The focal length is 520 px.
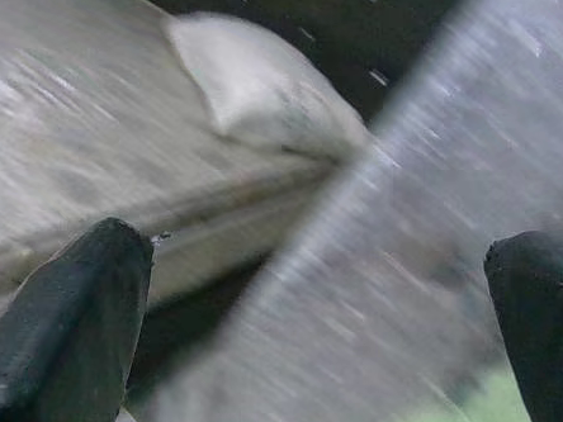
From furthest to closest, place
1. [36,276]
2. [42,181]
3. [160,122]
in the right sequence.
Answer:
[160,122], [42,181], [36,276]

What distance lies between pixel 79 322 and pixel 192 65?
1.210m

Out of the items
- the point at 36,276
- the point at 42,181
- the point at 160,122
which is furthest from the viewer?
the point at 160,122

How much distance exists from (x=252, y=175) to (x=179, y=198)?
0.579 feet

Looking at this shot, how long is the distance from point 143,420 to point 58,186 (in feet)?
1.295

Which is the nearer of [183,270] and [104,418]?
[104,418]

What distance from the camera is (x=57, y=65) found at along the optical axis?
992 mm

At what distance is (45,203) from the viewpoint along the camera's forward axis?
0.663 m

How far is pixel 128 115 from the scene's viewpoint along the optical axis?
93.1cm

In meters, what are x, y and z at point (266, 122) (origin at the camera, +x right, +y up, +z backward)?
(-0.028, 0.170, -0.994)

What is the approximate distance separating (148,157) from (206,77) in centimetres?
36.4

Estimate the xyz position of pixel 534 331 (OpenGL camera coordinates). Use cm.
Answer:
(4.0, -1.9, -8.1)

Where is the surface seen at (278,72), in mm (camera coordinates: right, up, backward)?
(-6, 277, -1042)

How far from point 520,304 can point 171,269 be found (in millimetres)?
768

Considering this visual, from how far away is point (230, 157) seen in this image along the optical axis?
0.946 m

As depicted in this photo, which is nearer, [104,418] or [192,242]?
[104,418]

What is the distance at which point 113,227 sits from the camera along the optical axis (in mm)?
89

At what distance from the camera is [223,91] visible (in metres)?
1.035

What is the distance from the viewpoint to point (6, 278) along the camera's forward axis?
580mm

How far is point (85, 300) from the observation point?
0.226 feet

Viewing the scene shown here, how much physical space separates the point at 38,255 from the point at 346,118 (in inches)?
26.65

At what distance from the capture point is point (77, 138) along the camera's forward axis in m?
0.813
